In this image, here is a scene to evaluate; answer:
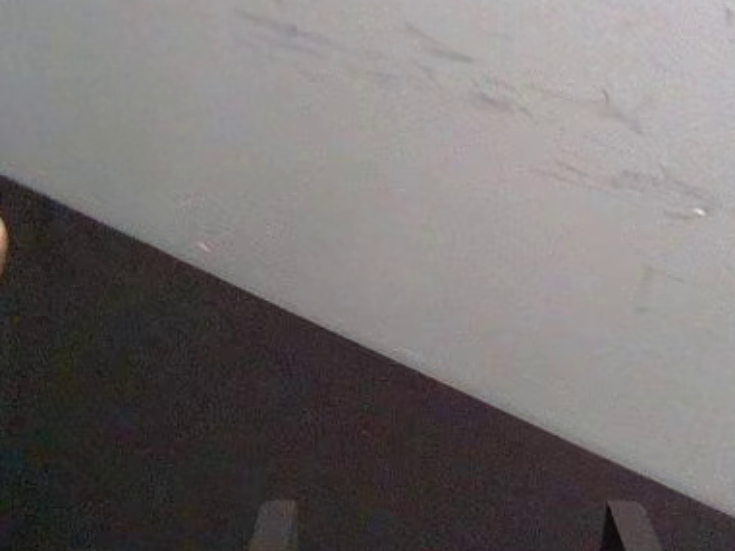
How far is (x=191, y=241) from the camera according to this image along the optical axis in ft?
1.624

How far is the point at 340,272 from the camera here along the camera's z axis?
462 millimetres

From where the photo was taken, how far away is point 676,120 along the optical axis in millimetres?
362

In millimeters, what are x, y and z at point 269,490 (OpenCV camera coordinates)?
(-44, 97, 343)

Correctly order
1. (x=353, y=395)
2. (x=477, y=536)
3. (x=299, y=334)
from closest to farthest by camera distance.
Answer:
(x=477, y=536), (x=353, y=395), (x=299, y=334)

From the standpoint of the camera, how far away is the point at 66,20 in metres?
0.472

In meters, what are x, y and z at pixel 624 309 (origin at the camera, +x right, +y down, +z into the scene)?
(0.139, 0.018, 0.404)

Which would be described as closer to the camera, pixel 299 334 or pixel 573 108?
pixel 573 108

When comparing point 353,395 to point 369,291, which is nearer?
point 353,395

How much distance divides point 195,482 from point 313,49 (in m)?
0.236

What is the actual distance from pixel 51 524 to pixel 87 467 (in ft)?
0.104

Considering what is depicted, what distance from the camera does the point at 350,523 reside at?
1.109 feet

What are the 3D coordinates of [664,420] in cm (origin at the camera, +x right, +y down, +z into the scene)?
(16.8, 8.2, 41.7)

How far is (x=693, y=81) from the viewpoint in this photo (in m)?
0.353

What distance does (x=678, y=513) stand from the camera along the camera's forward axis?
394mm

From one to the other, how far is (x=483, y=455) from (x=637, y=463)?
0.104 m

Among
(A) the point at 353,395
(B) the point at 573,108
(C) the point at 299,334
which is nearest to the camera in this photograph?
(B) the point at 573,108

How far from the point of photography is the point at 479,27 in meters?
0.383

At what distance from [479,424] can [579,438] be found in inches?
2.72

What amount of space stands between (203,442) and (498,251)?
0.609ft

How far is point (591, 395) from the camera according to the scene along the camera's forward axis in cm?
42.8

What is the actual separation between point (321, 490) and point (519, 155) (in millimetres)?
198

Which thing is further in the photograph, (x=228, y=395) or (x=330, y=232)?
(x=330, y=232)
